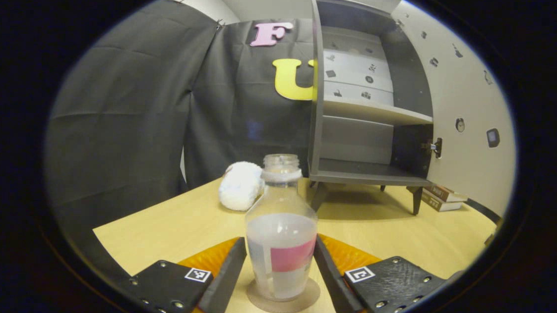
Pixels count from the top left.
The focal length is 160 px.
### Which is at less depth: point (386, 62) or point (200, 121)?
point (386, 62)

### Need to know the nearer one: point (208, 190) or point (244, 200).
point (244, 200)

### Point (355, 180) is how far from point (386, 62)? [mm] Roughly is fine. Leave out the unit.
714

### Find the depth of point (355, 180). [mm] Roughly is fine. Leave out the unit.
341

### Point (381, 156) and point (200, 121): distance? [mm] Roughly is fine. Leave out the unit.
980

### Determine whether point (381, 156) is located at a distance greater than 1000 mm from the camera. (yes/no)
no

### What's the distance to point (242, 67) from the camera position? [mm] Roughly is fine. Leave out the unit.
811

